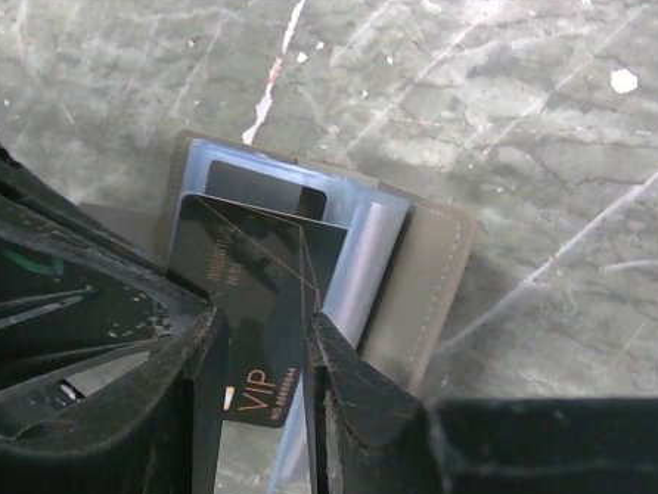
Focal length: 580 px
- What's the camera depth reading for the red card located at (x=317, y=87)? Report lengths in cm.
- This photo doesn't show any red card.
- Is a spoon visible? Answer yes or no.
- no
- what's the real distance pixel (x=93, y=102) to the thin dark plastic card located at (x=248, y=263)
Report lengths in cm.
- 14.8 centimeters
